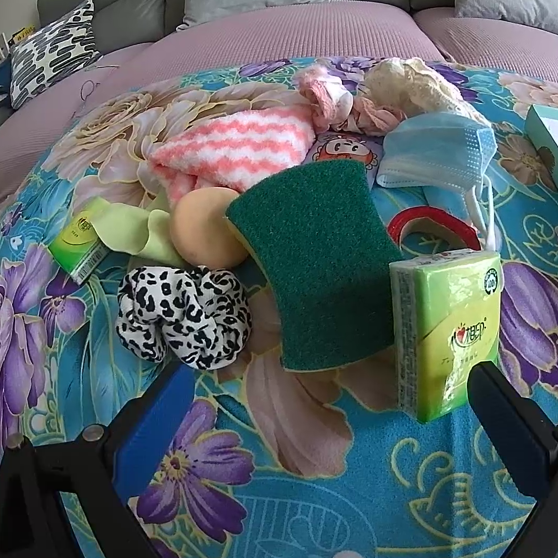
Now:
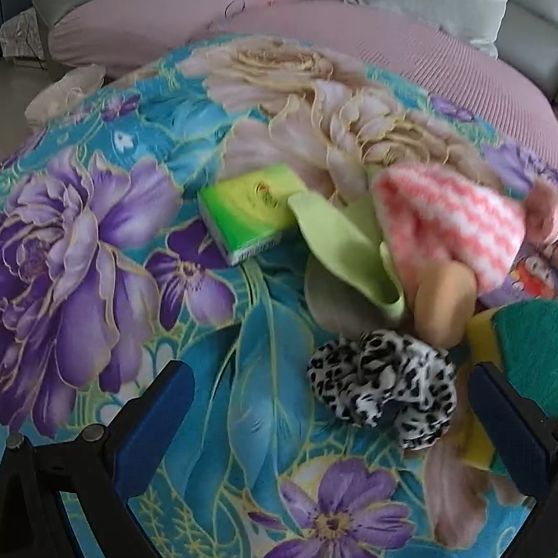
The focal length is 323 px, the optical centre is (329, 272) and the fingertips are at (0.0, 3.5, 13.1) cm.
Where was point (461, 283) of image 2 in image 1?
[206, 201]
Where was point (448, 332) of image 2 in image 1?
[208, 250]
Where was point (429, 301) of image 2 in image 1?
[176, 232]
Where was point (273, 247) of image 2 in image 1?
[103, 258]
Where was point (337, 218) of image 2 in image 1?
[130, 212]
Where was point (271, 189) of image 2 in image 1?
[87, 218]
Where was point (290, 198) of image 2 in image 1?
[93, 217]
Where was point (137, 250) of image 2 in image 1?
[34, 307]
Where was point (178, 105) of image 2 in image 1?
[42, 196]
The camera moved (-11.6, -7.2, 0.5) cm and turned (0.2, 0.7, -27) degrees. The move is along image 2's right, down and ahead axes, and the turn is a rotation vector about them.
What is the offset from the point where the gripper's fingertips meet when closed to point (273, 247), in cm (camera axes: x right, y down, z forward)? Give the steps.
Match in image 1: (103, 258)
Lens distortion: too large to triangulate
Depth ≈ 19.6 cm
Right of the camera = (x − centre x) × depth / focal length = (273 − 329) × 19.6 / 323 = -3.4 cm
Down from the camera = (y − centre y) × depth / focal length = (247 − 272) × 19.6 / 323 = -1.5 cm
Offset = (right, down, depth) − fingertips = (-3.4, -1.5, 19.6) − (0.0, 3.5, 13.1) = (-3.4, -5.0, 6.5) cm
Between the fingers? no
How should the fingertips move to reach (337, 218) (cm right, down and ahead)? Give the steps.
Match in image 1: (130, 212)
Lens distortion: too large to triangulate
Depth ≈ 19.1 cm
Right of the camera = (x − centre x) × depth / focal length = (337 − 329) × 19.1 / 323 = 0.5 cm
Down from the camera = (y − centre y) × depth / focal length = (218 − 272) × 19.1 / 323 = -3.2 cm
Offset = (right, down, depth) − fingertips = (0.5, -3.2, 19.1) − (0.0, 3.5, 13.1) = (0.5, -6.7, 6.0) cm
Between the fingers? no
